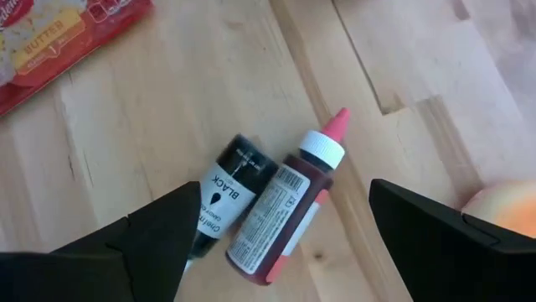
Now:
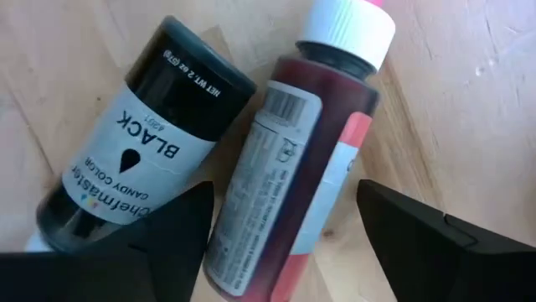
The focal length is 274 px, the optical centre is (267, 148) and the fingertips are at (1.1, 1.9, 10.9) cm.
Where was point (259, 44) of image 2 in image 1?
[277, 145]
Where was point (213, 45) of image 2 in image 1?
[254, 144]
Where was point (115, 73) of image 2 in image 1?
[198, 154]
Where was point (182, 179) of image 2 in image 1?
[238, 211]
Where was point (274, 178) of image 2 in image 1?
[282, 214]
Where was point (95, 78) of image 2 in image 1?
[188, 158]
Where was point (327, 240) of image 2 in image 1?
[317, 260]
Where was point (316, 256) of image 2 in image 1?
[310, 268]
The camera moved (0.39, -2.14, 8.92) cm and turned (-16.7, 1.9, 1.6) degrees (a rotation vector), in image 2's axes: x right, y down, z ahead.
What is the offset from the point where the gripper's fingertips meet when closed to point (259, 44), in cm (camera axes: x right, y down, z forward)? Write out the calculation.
In image 1: (277, 145)
Lens distortion: small
Without the rotation = (277, 145) rotated by (16.7, -1.9, -1.6) degrees = (267, 62)
Parallax in y = 62 - 44 = 18 px
Pixels from centre = 62 - 148 = -86 px
Depth = (focal length * move down - pixels from centre * move ahead) / parallax = (274 * (-2.14) - (-86) * 8.92) / 18 = (-586.36 - (-767.12)) / 18 = 180.76 / 18 = 10.0 cm
Right of the camera = (x - centre x) * depth / focal length = (259 - 267) * 10.0 / 274 = -0.3 cm
Down from the camera = (y - centre y) * depth / focal length = (44 - 148) * 10.0 / 274 = -3.8 cm
From the fingertips = (right, down, depth) - fingertips = (-0.3, -3.8, 10.0) - (1.1, 1.9, 10.9) = (-1.4, -5.7, -0.9) cm
Between the fingers? no
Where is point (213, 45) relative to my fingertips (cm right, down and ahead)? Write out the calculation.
In image 1: (254, 144)
Lens distortion: small
Without the rotation = (254, 144) rotated by (16.7, -1.9, -1.6) degrees = (243, 62)
Parallax in x = 243 - 213 = 30 px
Pixels from centre = 243 - 267 = -24 px
Depth = (focal length * move right - pixels from centre * move ahead) / parallax = (274 * 0.39 - (-24) * 8.92) / 30 = (106.86 - (-214.08)) / 30 = 320.94 / 30 = 10.7 cm
Right of the camera = (x - centre x) * depth / focal length = (213 - 267) * 10.7 / 274 = -2.1 cm
Down from the camera = (y - centre y) * depth / focal length = (45 - 148) * 10.7 / 274 = -4.0 cm
From the fingertips = (right, down, depth) - fingertips = (-2.1, -4.0, 10.7) - (1.1, 1.9, 10.9) = (-3.2, -5.9, -0.2) cm
Between the fingers? no
